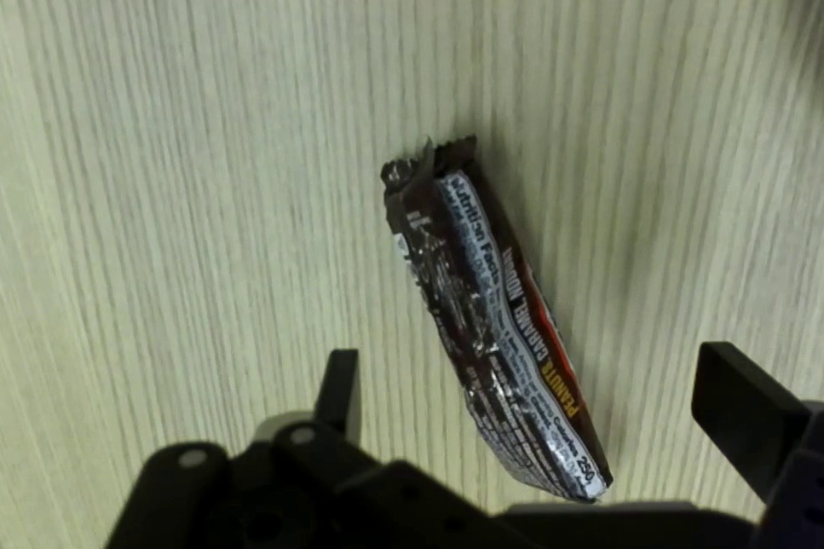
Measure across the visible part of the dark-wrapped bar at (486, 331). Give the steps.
Actual span ≈ 3.5 cm
Edges: (445, 350), (546, 306)
Apparent span = √((546 - 445)² + (350 - 306)²) = 110 px
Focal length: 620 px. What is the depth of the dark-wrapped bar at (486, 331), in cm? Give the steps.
Depth = focal length · actual span / apparent span = 620 · 3.5 / 110 = 19.7 cm
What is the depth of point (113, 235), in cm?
22.6
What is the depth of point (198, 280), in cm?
22.6
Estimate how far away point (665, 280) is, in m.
0.194
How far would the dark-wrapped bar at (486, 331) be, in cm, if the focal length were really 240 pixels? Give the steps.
Depth = focal length · actual span / apparent span = 240 · 3.5 / 110 = 7.6 cm
